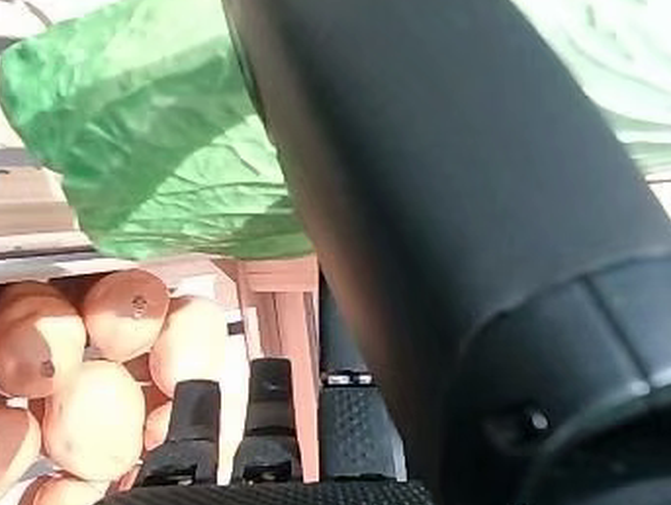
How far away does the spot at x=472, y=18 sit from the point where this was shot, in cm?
7.0cm
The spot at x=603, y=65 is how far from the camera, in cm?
11.9cm
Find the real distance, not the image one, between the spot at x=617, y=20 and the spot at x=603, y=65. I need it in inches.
0.3in
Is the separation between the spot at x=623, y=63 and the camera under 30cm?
yes
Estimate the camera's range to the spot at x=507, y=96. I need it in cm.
6.4cm
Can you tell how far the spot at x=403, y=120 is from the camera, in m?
0.066m
